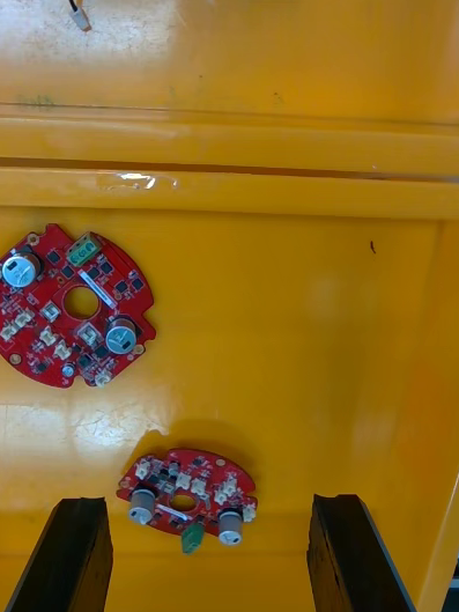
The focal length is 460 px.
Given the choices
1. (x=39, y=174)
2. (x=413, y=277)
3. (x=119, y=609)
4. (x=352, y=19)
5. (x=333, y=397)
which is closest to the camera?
(x=39, y=174)

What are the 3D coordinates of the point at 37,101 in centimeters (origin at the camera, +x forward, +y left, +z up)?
(22.0, 9.6, 10.2)

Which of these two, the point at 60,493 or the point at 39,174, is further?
the point at 60,493

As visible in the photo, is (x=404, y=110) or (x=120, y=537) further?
(x=120, y=537)

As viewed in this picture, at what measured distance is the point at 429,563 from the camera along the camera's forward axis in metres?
0.276

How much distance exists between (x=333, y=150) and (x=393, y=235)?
0.100 m

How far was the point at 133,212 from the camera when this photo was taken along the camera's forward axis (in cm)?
24.4

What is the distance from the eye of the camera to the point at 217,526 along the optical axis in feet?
1.071

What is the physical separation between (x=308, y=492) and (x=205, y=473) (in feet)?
0.269

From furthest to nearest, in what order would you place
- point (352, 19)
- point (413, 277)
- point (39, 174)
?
point (413, 277) > point (352, 19) > point (39, 174)

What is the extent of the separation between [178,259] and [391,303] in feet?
0.426

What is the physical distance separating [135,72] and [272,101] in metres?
0.069

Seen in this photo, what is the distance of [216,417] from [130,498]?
85 mm

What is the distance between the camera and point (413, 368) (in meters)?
0.291

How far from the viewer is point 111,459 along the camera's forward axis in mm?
307

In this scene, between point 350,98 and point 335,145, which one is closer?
point 335,145

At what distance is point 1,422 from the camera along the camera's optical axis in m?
0.290

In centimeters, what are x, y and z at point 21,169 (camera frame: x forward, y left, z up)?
(17.1, 8.0, 5.3)

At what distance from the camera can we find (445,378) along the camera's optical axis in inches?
10.26

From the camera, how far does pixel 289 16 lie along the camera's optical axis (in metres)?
0.213

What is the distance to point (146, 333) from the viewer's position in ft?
0.871

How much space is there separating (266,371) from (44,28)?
0.221m

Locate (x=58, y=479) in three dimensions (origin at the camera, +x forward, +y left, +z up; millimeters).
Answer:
(311, 118, -120)
